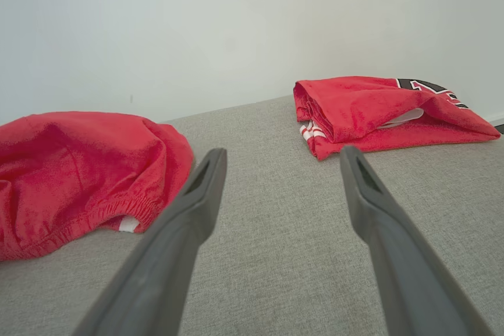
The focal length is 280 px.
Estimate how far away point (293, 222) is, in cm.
22.8
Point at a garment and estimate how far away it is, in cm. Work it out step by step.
Location: (67, 173)
Endpoints: (19, 119), (62, 244)
Span in the image = sqrt((62 - 19)**2 + (244 - 119)**2) = 132 px
Real span ~ 10.3 cm
Depth = focal length * real span / span in the image = 280 * 10.3 / 132 = 21.8 cm
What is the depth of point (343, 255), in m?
0.20
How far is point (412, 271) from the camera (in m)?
0.07
